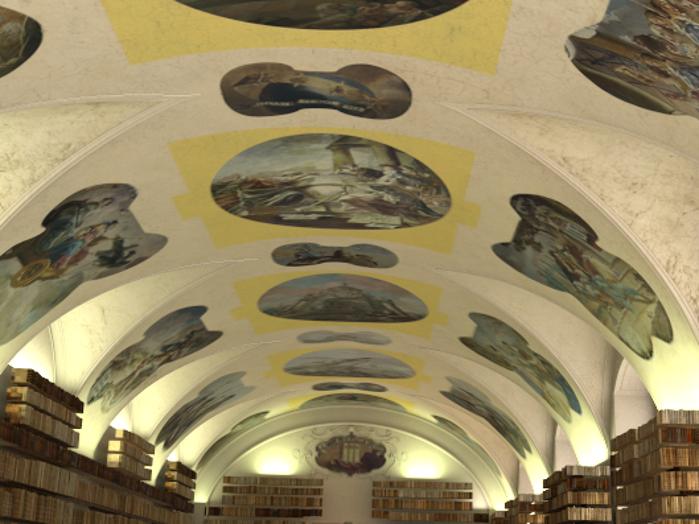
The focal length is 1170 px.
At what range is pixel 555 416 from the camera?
27056 millimetres

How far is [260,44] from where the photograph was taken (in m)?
13.6

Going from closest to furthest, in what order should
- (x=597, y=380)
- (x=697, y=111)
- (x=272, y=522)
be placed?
(x=697, y=111) → (x=597, y=380) → (x=272, y=522)

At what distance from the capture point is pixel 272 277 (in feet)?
78.4

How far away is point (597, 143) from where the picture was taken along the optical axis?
48.4 feet

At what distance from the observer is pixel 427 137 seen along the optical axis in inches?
629

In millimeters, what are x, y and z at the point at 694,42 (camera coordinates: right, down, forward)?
(3245, -2063, 10830)

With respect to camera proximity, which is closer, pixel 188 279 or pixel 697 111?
pixel 697 111

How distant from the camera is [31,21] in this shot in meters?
12.1

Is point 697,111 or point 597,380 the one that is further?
point 597,380

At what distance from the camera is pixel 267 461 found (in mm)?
40987

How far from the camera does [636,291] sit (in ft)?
56.3

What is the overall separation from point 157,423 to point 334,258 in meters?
10.9

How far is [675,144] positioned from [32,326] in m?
11.5

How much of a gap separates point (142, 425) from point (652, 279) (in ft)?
60.8

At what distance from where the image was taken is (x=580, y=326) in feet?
75.5

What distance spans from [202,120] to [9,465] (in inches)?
277

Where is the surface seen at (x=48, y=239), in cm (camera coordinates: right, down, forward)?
(-442, -34, 1743)

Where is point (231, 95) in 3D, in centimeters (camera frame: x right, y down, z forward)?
(-150, -213, 1494)

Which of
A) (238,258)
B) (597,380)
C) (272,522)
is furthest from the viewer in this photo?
(272,522)

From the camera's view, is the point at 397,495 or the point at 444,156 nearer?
the point at 444,156

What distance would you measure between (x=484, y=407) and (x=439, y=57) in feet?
69.1

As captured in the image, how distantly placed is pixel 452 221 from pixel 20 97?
8008 millimetres
